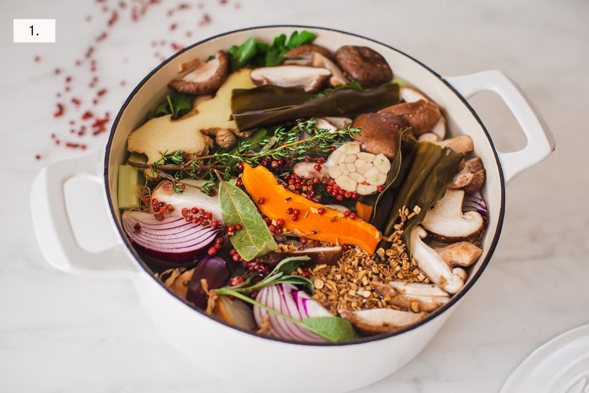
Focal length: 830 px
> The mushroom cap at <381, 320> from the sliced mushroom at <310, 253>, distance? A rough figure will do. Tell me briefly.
Just about 6 centimeters.
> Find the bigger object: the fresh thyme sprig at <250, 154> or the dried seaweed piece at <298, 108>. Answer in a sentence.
The bigger one is the fresh thyme sprig.
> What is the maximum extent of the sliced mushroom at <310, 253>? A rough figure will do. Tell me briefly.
Roughly 6 centimeters.
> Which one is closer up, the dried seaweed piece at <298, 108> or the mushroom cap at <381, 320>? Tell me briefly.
Should be the mushroom cap.
